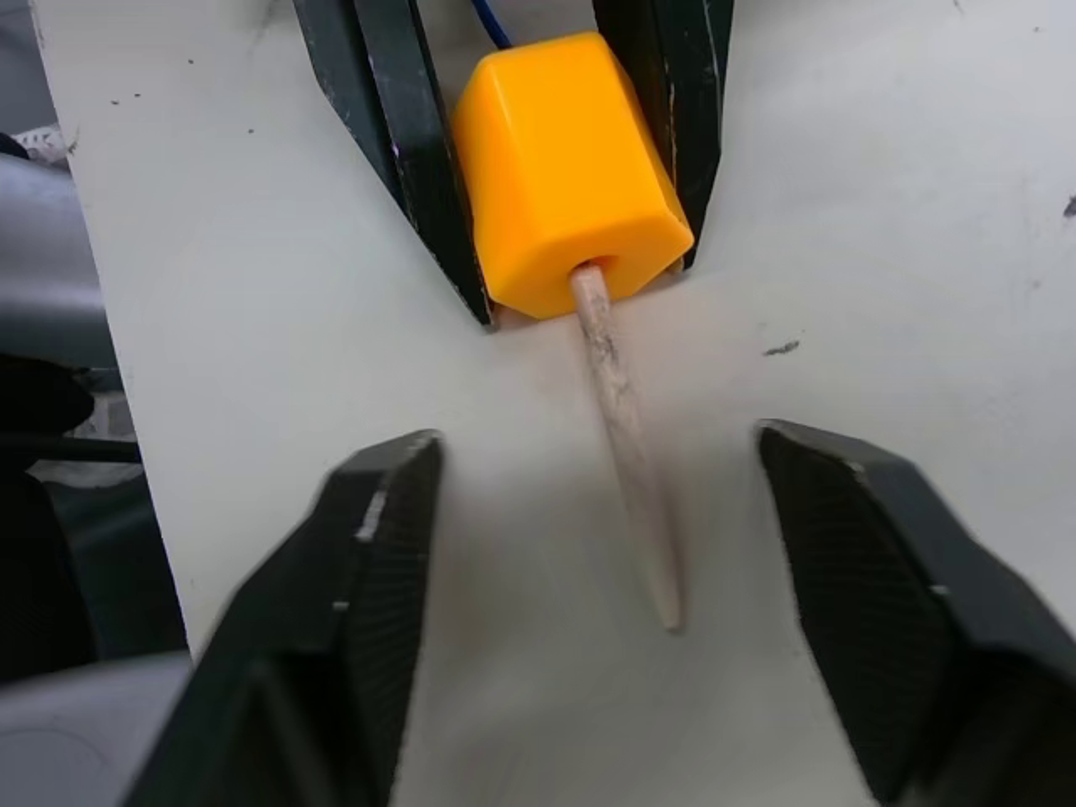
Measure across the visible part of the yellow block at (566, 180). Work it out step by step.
Physical size ≈ 3.2 cm
Opposite edges: (528, 45), (589, 259)
Apparent size = √((589 − 528)² + (259 − 45)²) = 223 px
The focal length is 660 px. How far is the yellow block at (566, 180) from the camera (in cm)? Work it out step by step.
Depth = focal length × physical size ÷ apparent size = 660 × 3.2 ÷ 223 = 9.5 cm
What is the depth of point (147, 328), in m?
0.109
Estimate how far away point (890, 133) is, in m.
0.120
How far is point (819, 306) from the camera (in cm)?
11.1
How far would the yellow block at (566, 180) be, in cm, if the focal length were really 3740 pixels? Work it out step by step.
Depth = focal length × physical size ÷ apparent size = 3740 × 3.2 ÷ 223 = 53.7 cm
